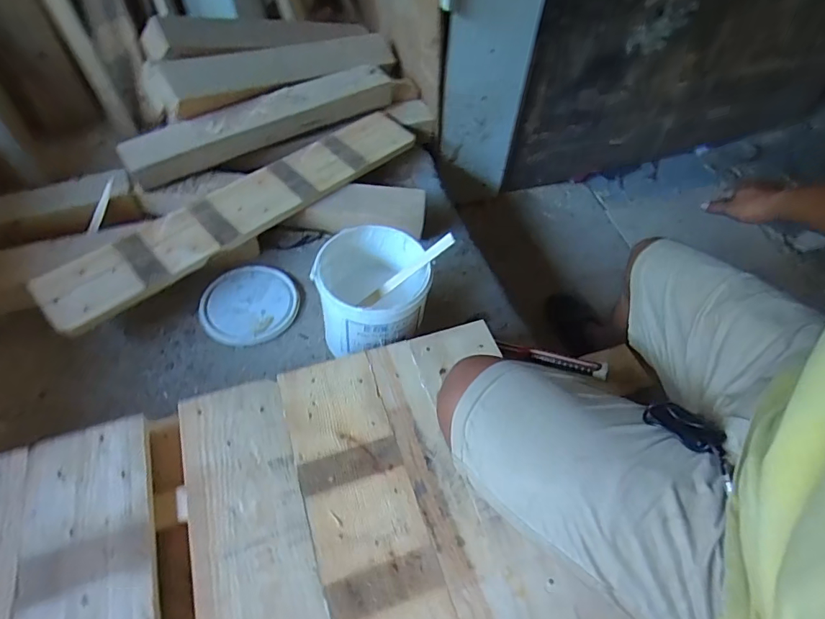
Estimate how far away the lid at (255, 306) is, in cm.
88.2
